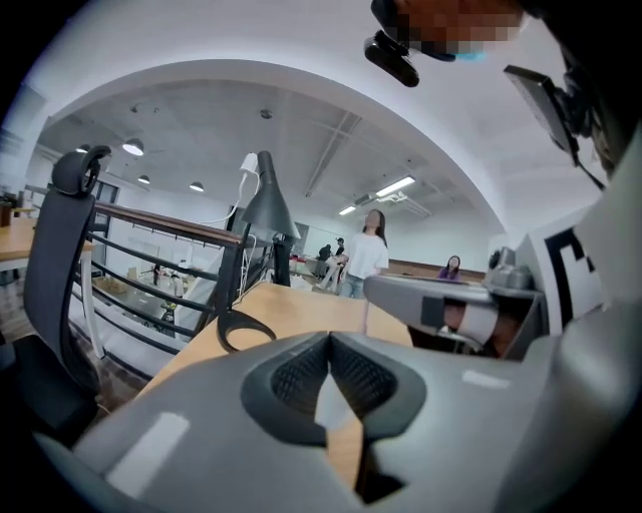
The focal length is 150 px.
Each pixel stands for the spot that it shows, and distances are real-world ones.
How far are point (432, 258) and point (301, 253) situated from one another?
13.480 ft

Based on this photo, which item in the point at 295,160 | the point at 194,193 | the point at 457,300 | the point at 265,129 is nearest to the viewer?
the point at 457,300

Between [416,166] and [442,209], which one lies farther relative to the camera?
[442,209]

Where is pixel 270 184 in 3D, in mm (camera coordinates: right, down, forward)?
(-132, -175, 341)

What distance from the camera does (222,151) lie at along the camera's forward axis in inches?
137.87

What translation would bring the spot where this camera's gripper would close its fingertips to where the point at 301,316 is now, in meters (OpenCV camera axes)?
(-0.097, 0.186, 0.455)

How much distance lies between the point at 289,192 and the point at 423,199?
442.9 cm

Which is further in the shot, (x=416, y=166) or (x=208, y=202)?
(x=208, y=202)

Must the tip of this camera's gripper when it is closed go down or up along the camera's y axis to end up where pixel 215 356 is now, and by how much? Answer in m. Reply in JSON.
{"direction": "down", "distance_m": 0.159}

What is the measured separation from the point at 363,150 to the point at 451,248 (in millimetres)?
2938

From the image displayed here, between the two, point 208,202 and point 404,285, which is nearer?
point 404,285

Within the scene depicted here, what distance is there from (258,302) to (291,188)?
5506 millimetres

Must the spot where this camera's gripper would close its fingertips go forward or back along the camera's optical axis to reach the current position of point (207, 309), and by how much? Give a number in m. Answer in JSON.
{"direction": "forward", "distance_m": 0.548}

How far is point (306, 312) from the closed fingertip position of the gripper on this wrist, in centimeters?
54.5

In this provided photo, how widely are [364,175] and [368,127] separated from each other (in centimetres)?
161.9

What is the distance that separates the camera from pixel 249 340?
330 mm

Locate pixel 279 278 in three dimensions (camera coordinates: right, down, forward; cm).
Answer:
(-38.8, 19.7, 127.2)

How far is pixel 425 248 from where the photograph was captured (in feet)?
11.513

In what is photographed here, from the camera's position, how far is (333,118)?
2.151 m

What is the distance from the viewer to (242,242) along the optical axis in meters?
0.388

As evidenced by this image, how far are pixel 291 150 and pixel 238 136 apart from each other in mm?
1405

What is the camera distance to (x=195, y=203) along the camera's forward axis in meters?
4.345

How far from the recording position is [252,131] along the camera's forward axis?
106.37 inches

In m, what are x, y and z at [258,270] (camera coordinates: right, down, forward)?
(-0.806, 0.180, 1.761)

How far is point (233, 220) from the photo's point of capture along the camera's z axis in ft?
18.727

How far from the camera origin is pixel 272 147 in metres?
3.248

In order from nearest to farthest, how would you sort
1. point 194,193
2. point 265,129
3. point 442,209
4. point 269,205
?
point 269,205 → point 265,129 → point 442,209 → point 194,193
